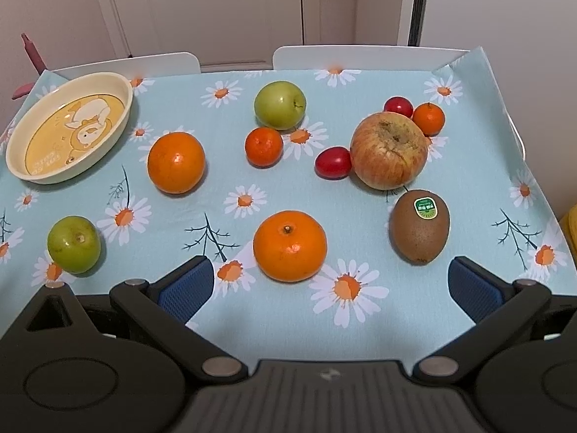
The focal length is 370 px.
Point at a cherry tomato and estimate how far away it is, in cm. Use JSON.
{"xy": [332, 163], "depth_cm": 35.3}
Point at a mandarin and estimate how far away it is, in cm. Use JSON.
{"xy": [290, 245], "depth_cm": 26.9}
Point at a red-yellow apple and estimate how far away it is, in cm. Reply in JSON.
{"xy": [389, 150], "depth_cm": 31.1}
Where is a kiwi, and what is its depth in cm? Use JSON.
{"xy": [419, 225], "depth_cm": 28.8}
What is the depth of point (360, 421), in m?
0.044
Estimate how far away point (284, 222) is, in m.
0.280
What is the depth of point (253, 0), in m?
1.246
